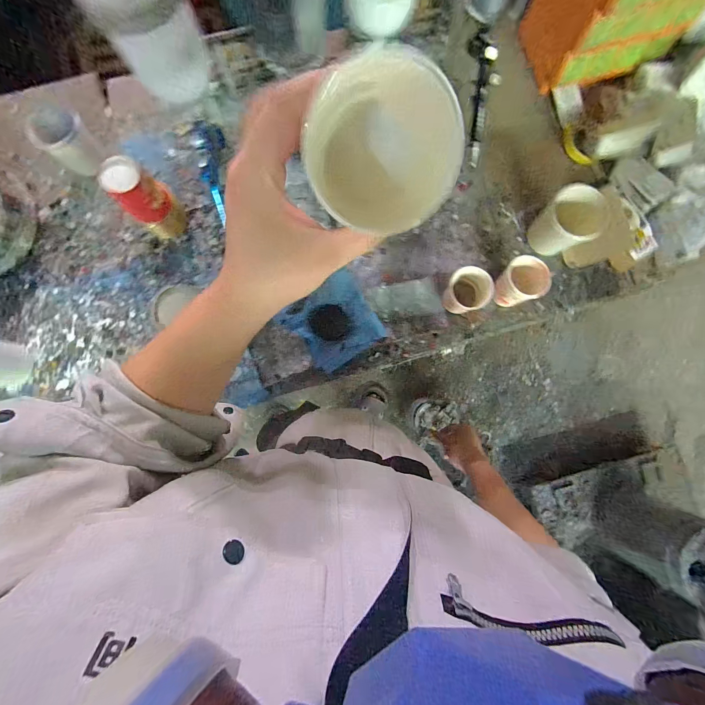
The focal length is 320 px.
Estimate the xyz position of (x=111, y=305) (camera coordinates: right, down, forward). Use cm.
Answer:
(-42.8, -8.4, 56.5)

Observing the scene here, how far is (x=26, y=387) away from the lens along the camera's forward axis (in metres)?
0.546

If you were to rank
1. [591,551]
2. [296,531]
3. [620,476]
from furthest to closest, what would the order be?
1. [620,476]
2. [591,551]
3. [296,531]

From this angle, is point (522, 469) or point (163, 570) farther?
point (522, 469)

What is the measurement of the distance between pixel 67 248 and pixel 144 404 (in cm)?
50.4

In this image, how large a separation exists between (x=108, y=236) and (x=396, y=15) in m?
0.565

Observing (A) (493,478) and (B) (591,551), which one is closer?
(A) (493,478)

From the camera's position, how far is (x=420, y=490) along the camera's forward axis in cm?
30.2

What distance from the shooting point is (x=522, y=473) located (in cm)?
152.0

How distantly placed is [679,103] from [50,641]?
962 mm

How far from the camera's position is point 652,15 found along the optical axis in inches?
18.96

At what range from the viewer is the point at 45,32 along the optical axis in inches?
36.72

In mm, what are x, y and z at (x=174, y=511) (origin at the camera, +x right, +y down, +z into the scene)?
(-113, 101, 203)

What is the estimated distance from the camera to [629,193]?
1.906ft

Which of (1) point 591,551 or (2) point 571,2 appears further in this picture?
(1) point 591,551

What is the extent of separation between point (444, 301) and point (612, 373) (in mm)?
1581

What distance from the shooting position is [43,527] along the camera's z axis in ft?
0.662

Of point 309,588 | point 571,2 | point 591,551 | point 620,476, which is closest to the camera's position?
point 309,588

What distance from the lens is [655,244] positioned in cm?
59.7

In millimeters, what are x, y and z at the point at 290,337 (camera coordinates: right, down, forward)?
(-109, -27, 561)

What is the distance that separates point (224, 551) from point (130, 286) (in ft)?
1.778

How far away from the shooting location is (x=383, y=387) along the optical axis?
57.78 inches

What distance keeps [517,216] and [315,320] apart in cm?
43.6
